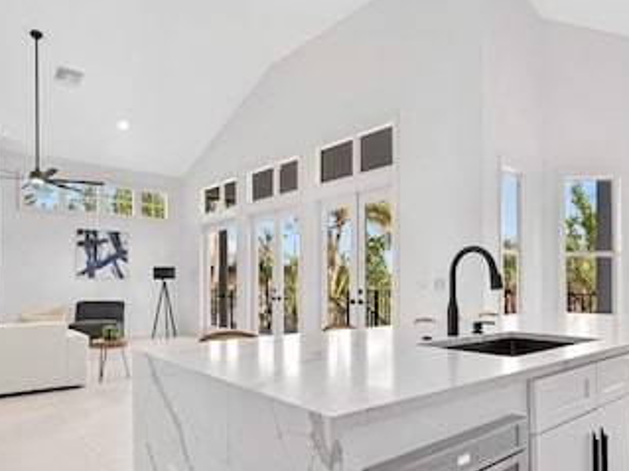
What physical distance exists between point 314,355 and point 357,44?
17.1 feet

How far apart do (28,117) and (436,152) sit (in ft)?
20.5

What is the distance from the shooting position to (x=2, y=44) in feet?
20.9

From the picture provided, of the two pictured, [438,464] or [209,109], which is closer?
[438,464]

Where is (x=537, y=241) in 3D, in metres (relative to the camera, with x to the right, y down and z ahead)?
(2.42, 0.09, 5.44)

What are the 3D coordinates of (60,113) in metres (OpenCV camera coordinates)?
(-3.89, -1.83, 7.65)

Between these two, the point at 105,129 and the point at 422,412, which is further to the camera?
the point at 105,129

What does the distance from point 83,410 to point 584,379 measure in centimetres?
388

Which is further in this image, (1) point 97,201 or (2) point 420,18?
(1) point 97,201

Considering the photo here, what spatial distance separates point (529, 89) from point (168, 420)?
17.2ft

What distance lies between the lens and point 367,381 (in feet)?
3.79

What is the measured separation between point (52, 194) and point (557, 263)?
7.90m

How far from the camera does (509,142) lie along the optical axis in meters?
5.03

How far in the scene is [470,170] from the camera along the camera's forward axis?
4699 millimetres

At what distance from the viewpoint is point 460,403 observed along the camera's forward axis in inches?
45.9

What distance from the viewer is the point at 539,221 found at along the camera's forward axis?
549 cm

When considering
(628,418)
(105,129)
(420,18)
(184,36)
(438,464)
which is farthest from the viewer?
(105,129)

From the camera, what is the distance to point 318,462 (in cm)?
91

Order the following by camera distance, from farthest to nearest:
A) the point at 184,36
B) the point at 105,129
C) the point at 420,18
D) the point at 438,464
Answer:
1. the point at 105,129
2. the point at 184,36
3. the point at 420,18
4. the point at 438,464

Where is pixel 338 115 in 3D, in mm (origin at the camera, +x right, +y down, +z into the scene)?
(287, -1455, 6276)

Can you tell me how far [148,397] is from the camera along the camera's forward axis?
157 cm

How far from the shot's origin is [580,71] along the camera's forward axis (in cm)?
574

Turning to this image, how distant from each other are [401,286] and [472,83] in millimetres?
2091
